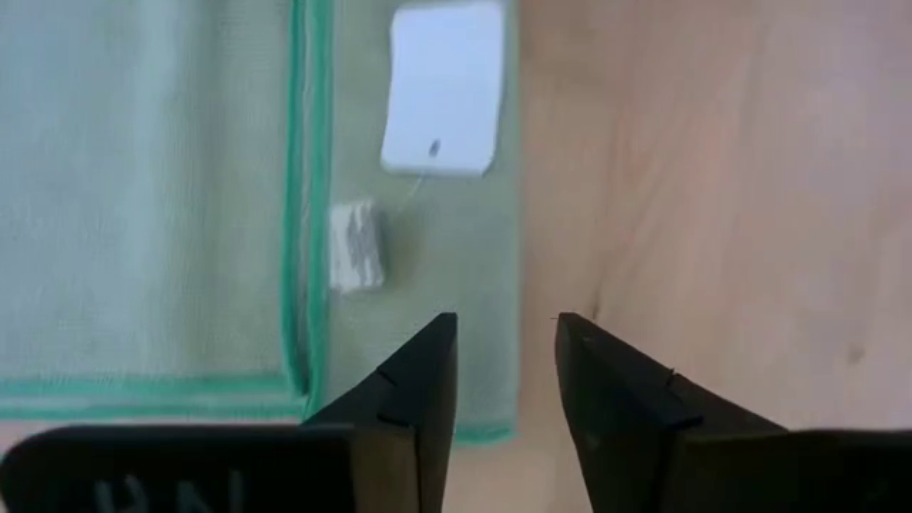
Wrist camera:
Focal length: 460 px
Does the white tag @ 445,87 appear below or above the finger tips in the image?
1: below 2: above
2
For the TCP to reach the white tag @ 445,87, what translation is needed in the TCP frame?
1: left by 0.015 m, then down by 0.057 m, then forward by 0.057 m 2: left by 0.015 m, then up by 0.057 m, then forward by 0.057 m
2
